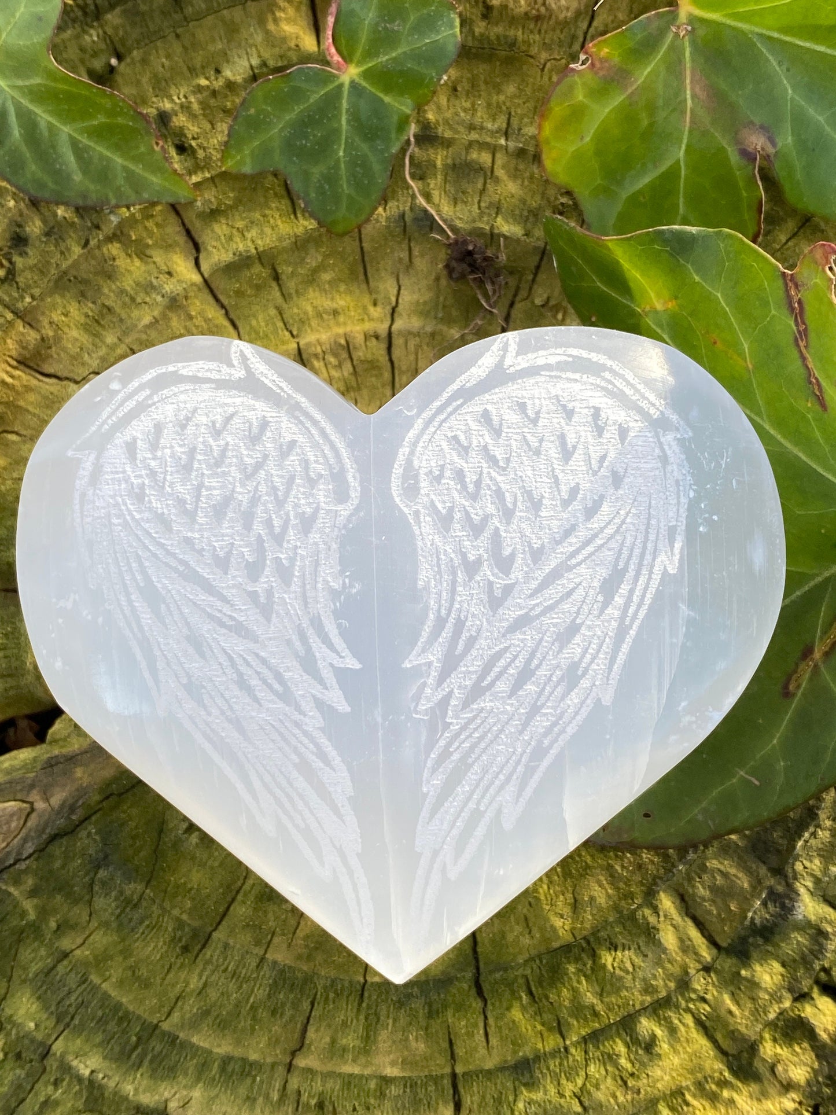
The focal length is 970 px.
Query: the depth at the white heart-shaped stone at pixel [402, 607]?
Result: 11.2 centimeters
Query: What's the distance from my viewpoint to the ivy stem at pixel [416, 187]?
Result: 13.8 centimeters
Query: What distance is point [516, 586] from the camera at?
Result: 11.3 centimeters
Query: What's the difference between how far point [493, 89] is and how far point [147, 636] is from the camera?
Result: 2.1 centimeters
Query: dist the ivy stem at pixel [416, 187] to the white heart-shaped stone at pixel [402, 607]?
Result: 6.4 centimeters
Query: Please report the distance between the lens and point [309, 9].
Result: 13.0 centimeters
